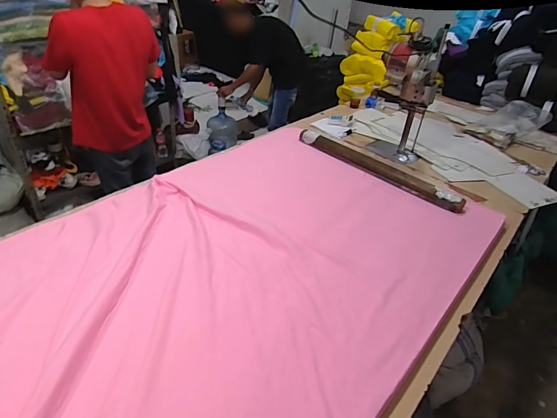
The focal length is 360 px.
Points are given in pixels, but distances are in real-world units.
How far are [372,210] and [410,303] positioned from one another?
0.431 meters

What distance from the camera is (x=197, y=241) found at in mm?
1115

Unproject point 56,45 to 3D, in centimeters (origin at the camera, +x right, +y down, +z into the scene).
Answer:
(-81.3, -60.0, 131.5)

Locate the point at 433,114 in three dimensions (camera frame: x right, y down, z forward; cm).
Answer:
(98.5, -60.2, 227.2)

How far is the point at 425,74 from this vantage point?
4.952 ft

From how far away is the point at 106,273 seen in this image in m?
0.989

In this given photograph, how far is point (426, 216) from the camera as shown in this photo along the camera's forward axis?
133.5cm

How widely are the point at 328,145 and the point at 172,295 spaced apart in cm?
103.9

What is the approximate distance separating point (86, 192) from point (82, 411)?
1.916m

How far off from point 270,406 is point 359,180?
1.016 metres

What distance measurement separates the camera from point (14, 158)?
2.131 m

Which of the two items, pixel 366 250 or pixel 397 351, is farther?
pixel 366 250

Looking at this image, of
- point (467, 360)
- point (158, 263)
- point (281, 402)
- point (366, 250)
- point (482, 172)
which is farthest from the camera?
point (482, 172)

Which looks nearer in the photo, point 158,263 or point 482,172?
point 158,263

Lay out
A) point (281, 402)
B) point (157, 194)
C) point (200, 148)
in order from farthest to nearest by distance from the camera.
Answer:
point (200, 148)
point (157, 194)
point (281, 402)

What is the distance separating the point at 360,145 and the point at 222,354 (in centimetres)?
129.9

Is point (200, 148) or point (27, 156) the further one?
point (200, 148)

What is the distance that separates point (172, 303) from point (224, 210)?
1.335 ft

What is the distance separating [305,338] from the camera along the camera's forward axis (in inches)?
35.53

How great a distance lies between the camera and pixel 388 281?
42.44 inches

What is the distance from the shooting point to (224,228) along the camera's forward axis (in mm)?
1169

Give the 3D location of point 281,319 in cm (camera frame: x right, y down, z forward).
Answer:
(0.9, 28.9, 93.9)

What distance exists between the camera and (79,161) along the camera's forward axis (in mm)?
2314
